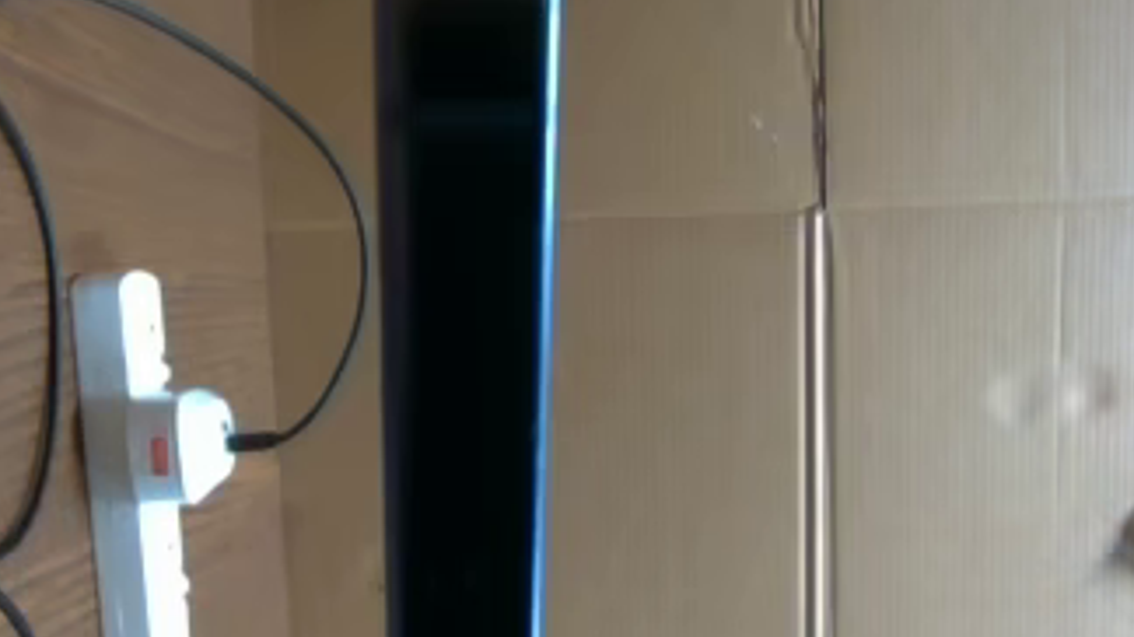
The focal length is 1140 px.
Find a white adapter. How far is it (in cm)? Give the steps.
Pixel: (152, 432)
Opposite edges: (87, 495), (223, 482)
Span in pixels = √((223 - 87)² + (495 - 482)²) = 137 px
Actual span ≈ 6.2 cm
Distance from the camera = focal length · actual span / span in pixels = 1140 · 6.2 / 137 = 51.6 cm
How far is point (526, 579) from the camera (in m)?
0.066
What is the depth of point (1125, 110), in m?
0.887
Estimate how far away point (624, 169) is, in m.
0.899
